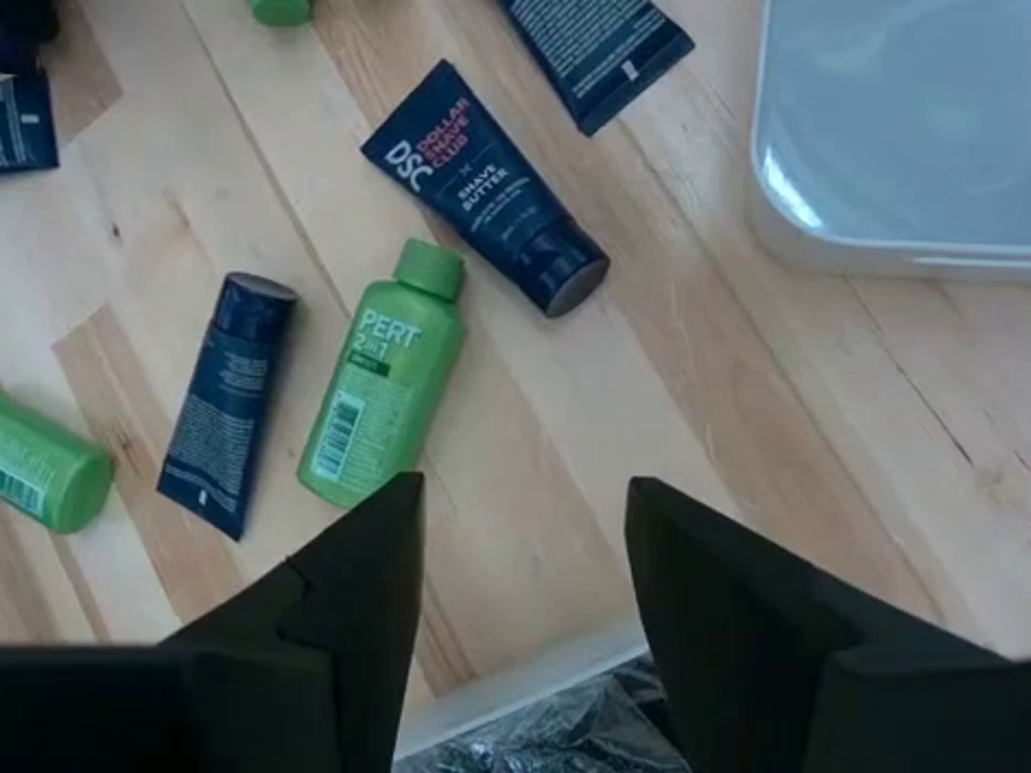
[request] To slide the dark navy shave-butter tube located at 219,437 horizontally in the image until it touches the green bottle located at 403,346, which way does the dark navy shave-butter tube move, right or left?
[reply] Right
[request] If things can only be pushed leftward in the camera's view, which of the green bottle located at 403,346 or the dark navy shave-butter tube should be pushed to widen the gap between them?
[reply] The dark navy shave-butter tube
